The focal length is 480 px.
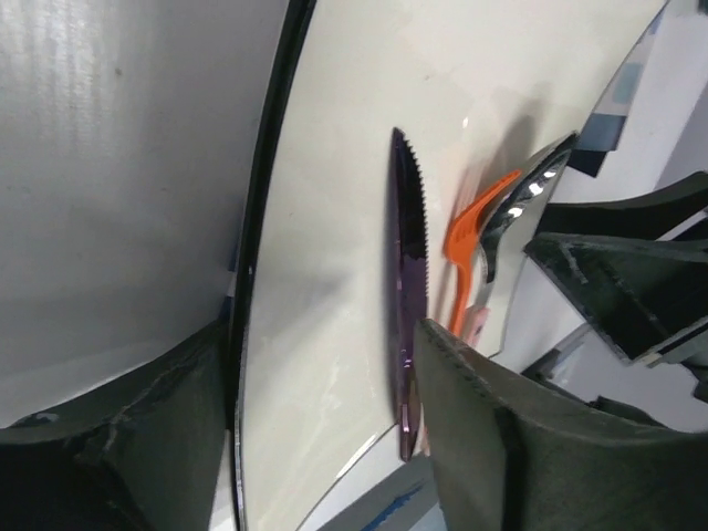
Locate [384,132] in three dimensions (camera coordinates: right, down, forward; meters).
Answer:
(0.009, -0.040, 0.146)

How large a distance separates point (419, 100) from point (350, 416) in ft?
0.466

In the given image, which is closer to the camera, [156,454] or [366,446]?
[156,454]

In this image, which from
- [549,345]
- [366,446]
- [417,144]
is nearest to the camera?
[417,144]

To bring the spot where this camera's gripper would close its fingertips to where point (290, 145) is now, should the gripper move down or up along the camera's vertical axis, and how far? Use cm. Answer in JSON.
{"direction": "up", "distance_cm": 5.1}

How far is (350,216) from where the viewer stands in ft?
0.504

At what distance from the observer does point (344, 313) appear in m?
0.177

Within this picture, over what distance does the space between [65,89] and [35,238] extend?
2.8 centimetres

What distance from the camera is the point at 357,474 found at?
269 mm

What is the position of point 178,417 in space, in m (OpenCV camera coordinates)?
(-0.033, 0.029, 0.089)

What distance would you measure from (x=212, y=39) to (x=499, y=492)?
0.100 meters

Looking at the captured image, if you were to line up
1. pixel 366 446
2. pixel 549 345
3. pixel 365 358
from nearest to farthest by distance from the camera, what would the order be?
1. pixel 365 358
2. pixel 366 446
3. pixel 549 345

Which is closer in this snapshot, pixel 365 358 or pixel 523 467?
pixel 523 467

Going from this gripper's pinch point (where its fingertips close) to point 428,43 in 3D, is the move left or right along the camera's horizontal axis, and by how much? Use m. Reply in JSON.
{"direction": "right", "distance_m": 0.030}

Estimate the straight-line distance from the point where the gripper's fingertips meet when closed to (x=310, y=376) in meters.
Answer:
0.038

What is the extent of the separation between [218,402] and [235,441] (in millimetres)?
43

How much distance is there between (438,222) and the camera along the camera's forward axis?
0.197 meters

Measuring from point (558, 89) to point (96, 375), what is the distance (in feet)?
0.705

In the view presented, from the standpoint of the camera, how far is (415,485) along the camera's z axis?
39.0cm

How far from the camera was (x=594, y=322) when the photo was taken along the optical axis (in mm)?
256

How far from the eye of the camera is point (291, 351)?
162mm

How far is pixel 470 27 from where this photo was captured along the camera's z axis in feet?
0.493

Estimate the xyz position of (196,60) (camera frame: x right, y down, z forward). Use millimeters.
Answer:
(-33, -43, 98)

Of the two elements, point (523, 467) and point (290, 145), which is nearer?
point (523, 467)

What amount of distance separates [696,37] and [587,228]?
0.308 m

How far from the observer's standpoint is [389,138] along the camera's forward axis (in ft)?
0.490

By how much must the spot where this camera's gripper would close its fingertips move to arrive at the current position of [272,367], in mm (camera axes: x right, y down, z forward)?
(-18, 14, 9)
